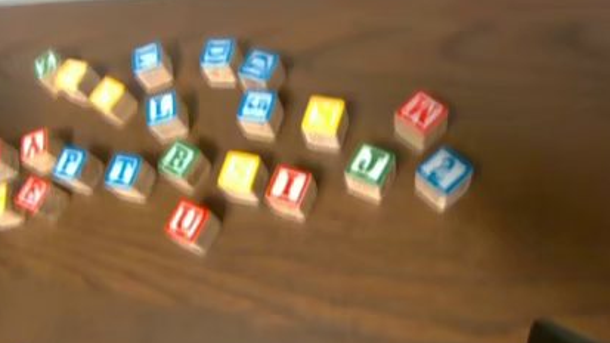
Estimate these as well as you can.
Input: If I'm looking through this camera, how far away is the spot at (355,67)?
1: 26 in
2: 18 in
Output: 2
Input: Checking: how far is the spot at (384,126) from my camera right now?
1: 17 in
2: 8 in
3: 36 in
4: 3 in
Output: 1
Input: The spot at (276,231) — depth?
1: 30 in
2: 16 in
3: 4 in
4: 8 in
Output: 2
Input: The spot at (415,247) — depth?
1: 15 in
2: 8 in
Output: 1
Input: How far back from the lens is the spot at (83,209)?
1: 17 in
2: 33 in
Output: 1
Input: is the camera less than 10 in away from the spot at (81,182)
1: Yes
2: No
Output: 2
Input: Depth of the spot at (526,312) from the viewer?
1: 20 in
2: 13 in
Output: 2
